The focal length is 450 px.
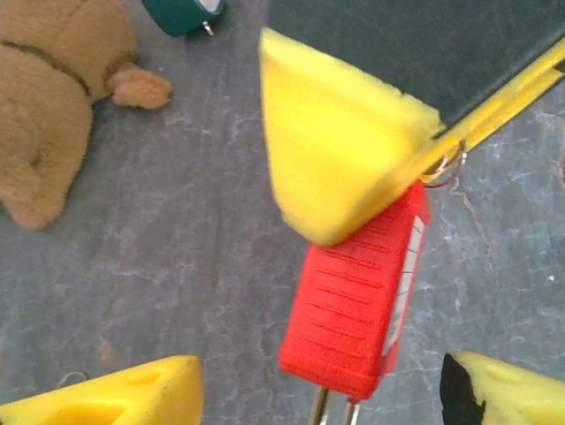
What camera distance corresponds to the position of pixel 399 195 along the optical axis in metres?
0.088

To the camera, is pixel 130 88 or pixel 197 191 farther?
pixel 130 88

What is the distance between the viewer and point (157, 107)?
43.3 cm

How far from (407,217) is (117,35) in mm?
434

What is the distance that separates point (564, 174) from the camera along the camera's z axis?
0.280m

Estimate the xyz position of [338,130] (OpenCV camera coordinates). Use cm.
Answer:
(1.0, -1.4, 7.8)

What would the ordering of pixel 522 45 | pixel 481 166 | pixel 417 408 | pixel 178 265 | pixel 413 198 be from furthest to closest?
pixel 178 265 → pixel 481 166 → pixel 417 408 → pixel 413 198 → pixel 522 45

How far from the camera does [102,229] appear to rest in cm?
39.5

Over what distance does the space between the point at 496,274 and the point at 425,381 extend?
0.255 ft

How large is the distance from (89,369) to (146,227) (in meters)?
0.114

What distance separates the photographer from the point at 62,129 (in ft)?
1.316

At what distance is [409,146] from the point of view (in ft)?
0.240

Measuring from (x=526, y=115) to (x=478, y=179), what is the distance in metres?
0.060

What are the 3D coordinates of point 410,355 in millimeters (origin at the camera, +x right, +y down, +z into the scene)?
(77, 85, 267)

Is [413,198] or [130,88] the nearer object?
[413,198]

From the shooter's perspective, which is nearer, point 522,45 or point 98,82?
point 522,45

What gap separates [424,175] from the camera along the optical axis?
3.62 inches

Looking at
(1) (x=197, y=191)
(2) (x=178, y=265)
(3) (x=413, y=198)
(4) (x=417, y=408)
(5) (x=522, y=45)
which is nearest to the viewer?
(5) (x=522, y=45)

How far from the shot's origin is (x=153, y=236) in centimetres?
37.3

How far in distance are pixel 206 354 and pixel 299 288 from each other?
0.789ft

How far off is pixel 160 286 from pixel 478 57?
12.50 inches

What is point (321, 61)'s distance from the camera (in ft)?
0.254

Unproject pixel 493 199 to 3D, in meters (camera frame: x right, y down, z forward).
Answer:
(0.139, -0.008, 0.289)
